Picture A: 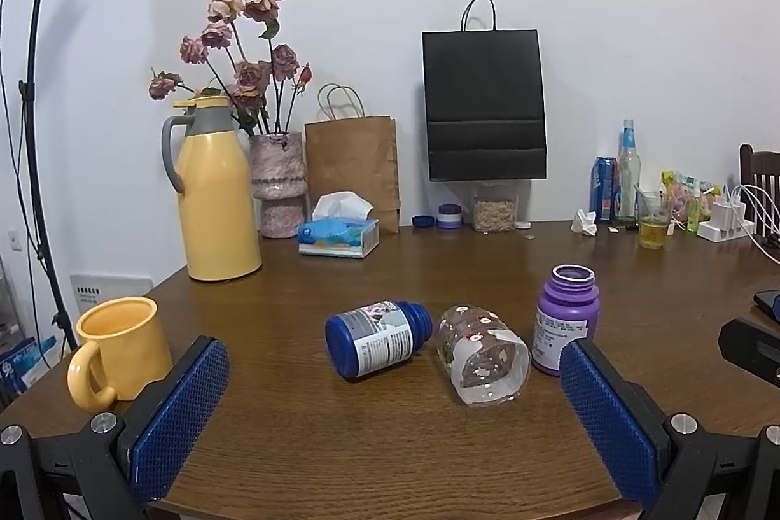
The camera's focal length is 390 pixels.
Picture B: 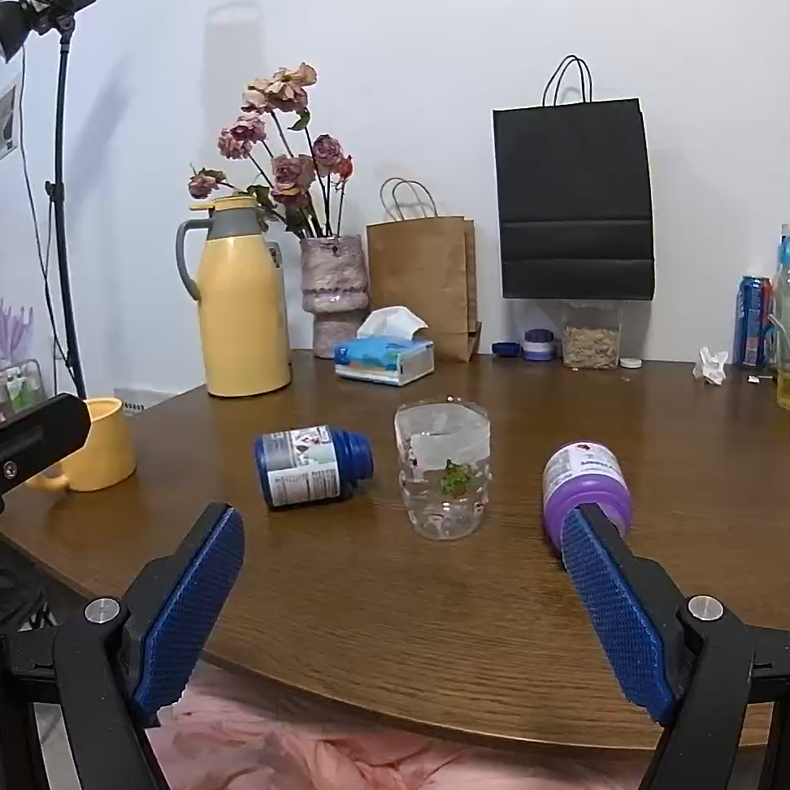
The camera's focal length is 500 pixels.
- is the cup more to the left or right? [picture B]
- Left
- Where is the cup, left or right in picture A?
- Right
